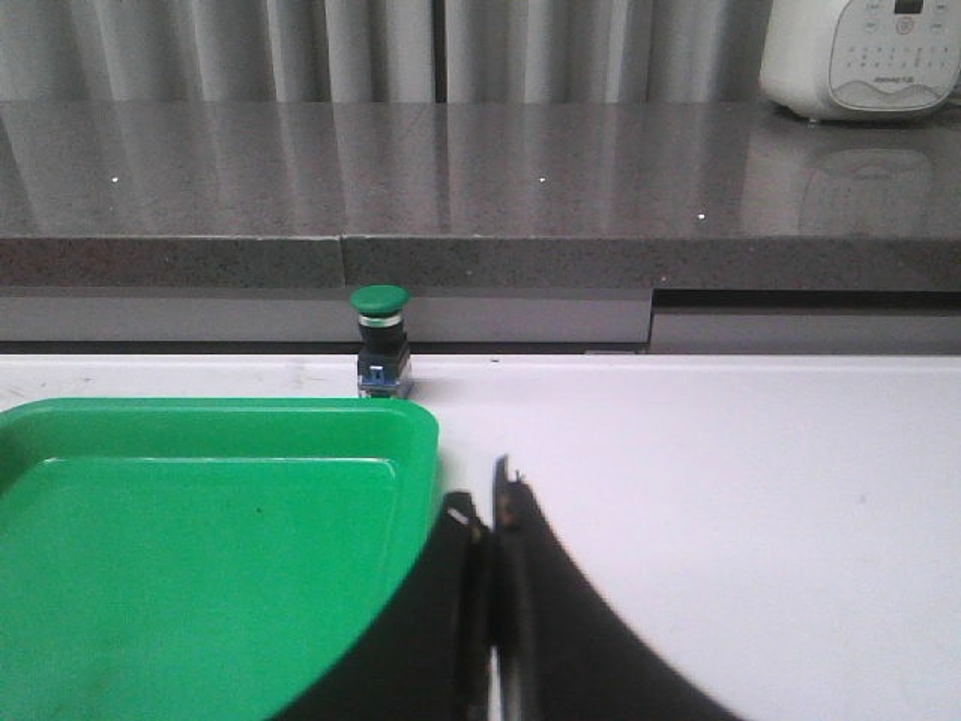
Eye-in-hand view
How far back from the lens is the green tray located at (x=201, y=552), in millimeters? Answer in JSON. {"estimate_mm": 372}
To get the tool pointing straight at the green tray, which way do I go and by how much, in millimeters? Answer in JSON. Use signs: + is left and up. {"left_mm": 142, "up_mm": -158}
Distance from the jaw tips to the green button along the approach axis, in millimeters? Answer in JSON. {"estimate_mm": 357}
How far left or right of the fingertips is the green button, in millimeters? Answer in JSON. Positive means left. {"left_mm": 70}
